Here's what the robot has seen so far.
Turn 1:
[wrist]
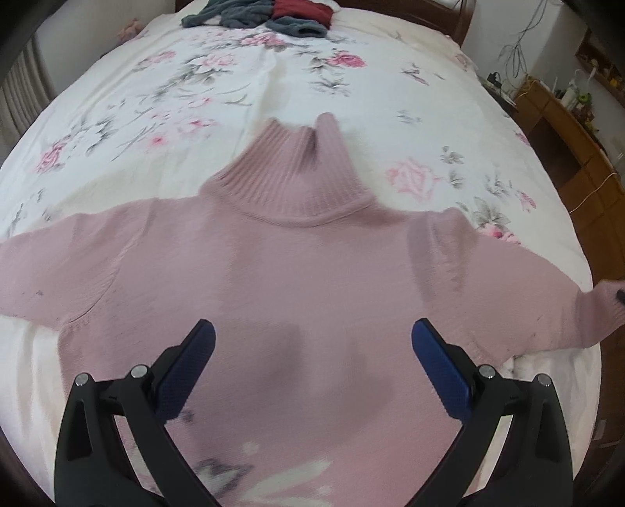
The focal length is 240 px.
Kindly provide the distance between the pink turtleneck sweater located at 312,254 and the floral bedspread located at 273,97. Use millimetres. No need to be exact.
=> 293
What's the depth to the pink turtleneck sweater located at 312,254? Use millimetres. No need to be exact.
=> 219
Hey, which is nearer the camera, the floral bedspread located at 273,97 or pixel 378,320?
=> pixel 378,320
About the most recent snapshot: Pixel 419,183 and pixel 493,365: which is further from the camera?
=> pixel 419,183
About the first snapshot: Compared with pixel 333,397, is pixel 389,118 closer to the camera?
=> nope
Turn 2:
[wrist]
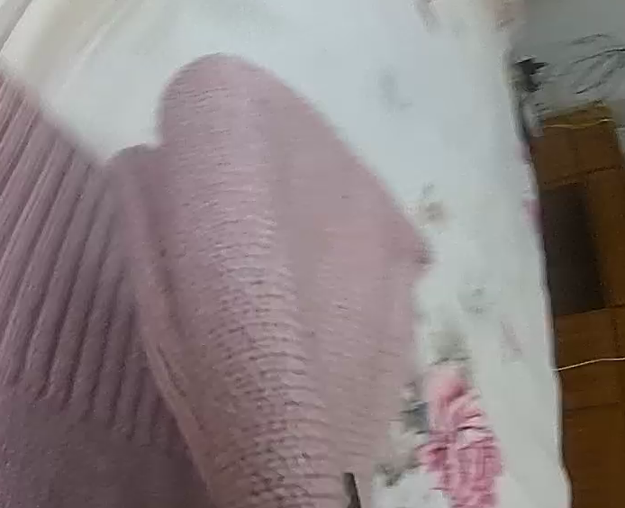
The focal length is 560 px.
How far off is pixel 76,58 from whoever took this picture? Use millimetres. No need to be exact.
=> 197
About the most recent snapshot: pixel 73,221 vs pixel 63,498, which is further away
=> pixel 73,221
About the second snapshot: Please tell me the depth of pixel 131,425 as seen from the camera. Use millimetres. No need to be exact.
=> 155
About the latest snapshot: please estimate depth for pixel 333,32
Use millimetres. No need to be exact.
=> 392
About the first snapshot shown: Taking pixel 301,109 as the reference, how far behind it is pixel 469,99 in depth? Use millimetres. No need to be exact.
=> 136
